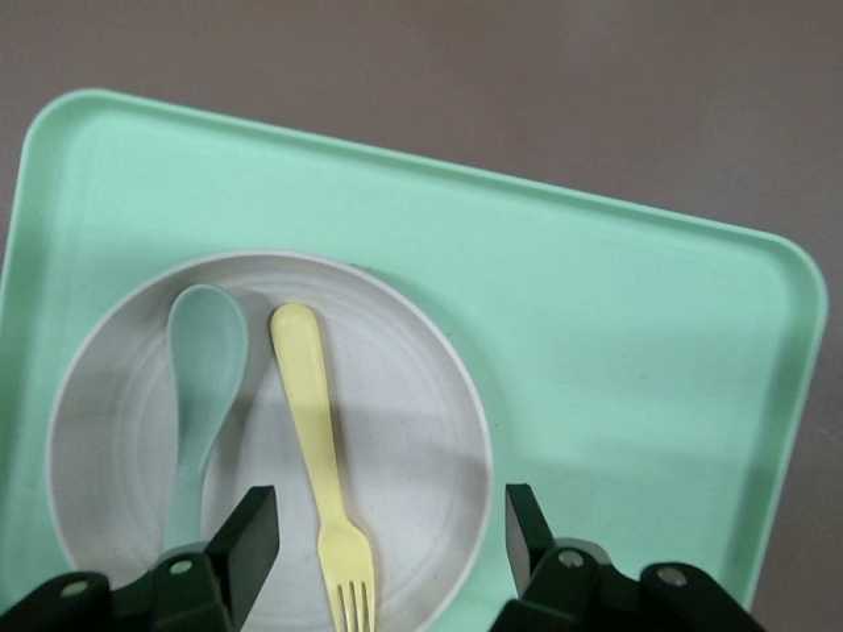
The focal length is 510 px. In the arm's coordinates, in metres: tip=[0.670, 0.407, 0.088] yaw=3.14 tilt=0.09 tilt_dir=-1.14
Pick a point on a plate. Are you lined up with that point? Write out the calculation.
Plate: pixel (408, 433)
Where the gripper would land: (407, 434)
Error right in the picture ≈ 0.001 m
Error up in the picture ≈ 0.000 m
Picture right, in the arm's axes = (cos(yaw), sin(yaw)) = (cos(3.14), sin(3.14)) = (-1.000, 0.002)
Picture up, in the arm's axes = (-sin(yaw), cos(yaw)) = (-0.002, -1.000)
Move = error right * picture right + error up * picture up = 0.001 * (-1.000, 0.002) + 0.000 * (-0.002, -1.000) = (-0.001, 0.000) m
New position = tip + move = (0.670, 0.407) + (-0.001, 0.000) = (0.669, 0.407) m
Distance to move = sqrt((-0.001)^2 + 0.000^2) = 0.001 m
Lined up (within 0.02 m)? 0.001 < 0.02, so yes
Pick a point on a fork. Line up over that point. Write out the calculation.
Fork: pixel (327, 461)
Where the gripper would land: (407, 434)
Error right in the picture ≈ -0.038 m
Error up in the picture ≈ -0.010 m
Picture right, in the arm's axes = (cos(yaw), sin(yaw)) = (cos(3.14), sin(3.14)) = (-1.000, 0.002)
Picture up, in the arm's axes = (-sin(yaw), cos(yaw)) = (-0.002, -1.000)
Move = error right * picture right + error up * picture up = -0.038 * (-1.000, 0.002) + (-0.010) * (-0.002, -1.000) = (0.038, 0.010) m
New position = tip + move = (0.670, 0.407) + (0.038, 0.010) = (0.708, 0.417) m
Distance to move = sqrt(0.038^2 + 0.010^2) = 0.039 m
Lined up before the move (within 0.02 m)? 0.039 >= 0.02, so no
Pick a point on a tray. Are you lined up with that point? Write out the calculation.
Tray: pixel (594, 344)
Where the gripper would land: (407, 434)
Error right in the picture ≈ 0.091 m
Error up in the picture ≈ 0.042 m
Picture right, in the arm's axes = (cos(yaw), sin(yaw)) = (cos(3.14), sin(3.14)) = (-1.000, 0.002)
Picture up, in the arm's axes = (-sin(yaw), cos(yaw)) = (-0.002, -1.000)
Move = error right * picture right + error up * picture up = 0.091 * (-1.000, 0.002) + 0.042 * (-0.002, -1.000) = (-0.091, -0.042) m
New position = tip + move = (0.670, 0.407) + (-0.091, -0.042) = (0.579, 0.365) m
Distance to move = sqrt((-0.091)^2 + (-0.042)^2) = 0.100 m
Lined up (within 0.02 m)? 0.100 >= 0.02, so no
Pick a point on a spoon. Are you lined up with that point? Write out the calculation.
Spoon: pixel (200, 383)
Where the gripper would land: (407, 434)
Error right in the picture ≈ -0.093 m
Error up in the picture ≈ 0.029 m
Picture right, in the arm's axes = (cos(yaw), sin(yaw)) = (cos(3.14), sin(3.14)) = (-1.000, 0.002)
Picture up, in the arm's axes = (-sin(yaw), cos(yaw)) = (-0.002, -1.000)
Move = error right * picture right + error up * picture up = -0.093 * (-1.000, 0.002) + 0.029 * (-0.002, -1.000) = (0.093, -0.029) m
New position = tip + move = (0.670, 0.407) + (0.093, -0.029) = (0.763, 0.378) m
Distance to move = sqrt(0.093^2 + (-0.029)^2) = 0.097 m
Lined up (within 0.02 m)? 0.097 >= 0.02, so no
